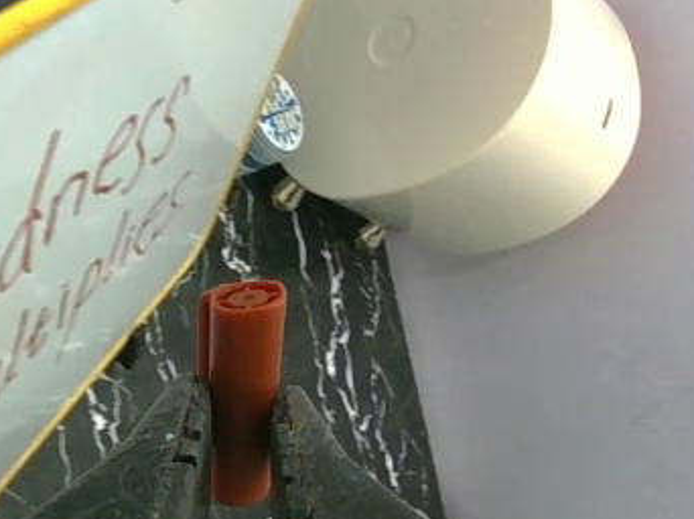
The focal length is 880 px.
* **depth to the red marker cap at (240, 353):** 13.1 centimetres.
